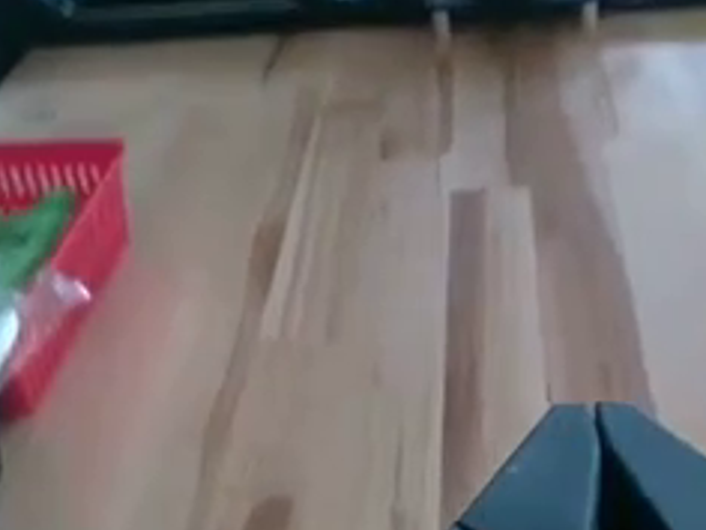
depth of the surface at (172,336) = 47.4 cm
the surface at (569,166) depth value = 54.0 cm
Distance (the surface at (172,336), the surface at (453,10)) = 34.3 cm
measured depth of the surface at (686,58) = 62.1 cm
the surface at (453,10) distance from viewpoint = 69.2 cm
